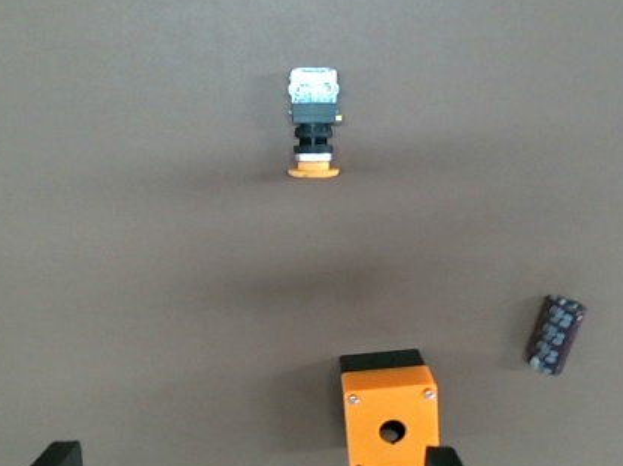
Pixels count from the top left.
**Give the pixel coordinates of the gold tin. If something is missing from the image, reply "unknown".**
unknown

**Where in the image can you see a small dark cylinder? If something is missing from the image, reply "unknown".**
[554, 334]

